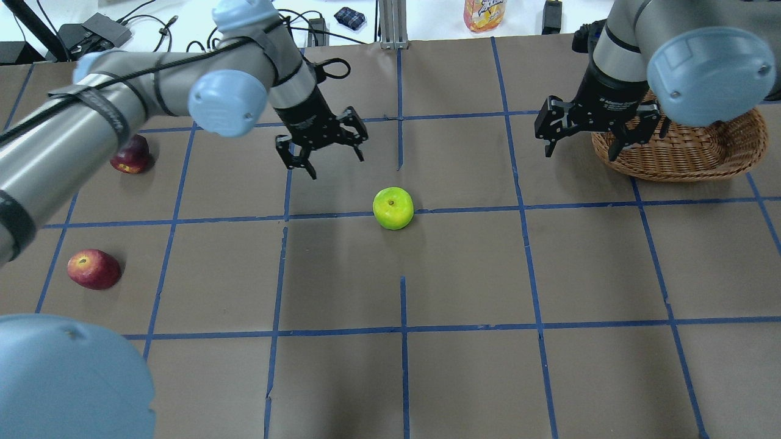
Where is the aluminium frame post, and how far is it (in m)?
(393, 22), 0.995 m
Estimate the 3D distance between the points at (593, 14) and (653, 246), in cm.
71.9
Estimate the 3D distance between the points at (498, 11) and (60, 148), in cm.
107.3
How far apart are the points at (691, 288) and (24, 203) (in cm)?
97.7
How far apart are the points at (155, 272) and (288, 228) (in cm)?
28.0
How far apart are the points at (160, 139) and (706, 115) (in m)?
1.032
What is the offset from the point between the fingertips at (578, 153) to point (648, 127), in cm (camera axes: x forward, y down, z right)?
-8.2, -2.2, 5.5
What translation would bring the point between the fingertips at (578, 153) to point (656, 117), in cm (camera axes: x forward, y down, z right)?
-10.0, -3.1, 5.5
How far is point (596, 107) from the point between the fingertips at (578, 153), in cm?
13.0
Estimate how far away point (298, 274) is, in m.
0.839
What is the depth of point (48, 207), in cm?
37.1
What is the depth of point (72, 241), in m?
0.902
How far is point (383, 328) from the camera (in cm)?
79.1
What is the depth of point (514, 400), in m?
0.726
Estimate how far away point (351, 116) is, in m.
0.679
